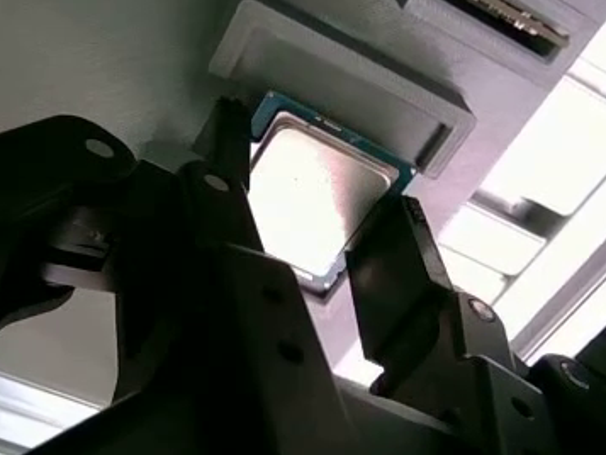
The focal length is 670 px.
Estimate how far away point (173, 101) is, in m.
0.16
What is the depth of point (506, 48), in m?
0.13
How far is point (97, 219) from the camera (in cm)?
10.8
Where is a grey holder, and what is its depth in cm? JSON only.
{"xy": [280, 51], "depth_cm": 14.1}
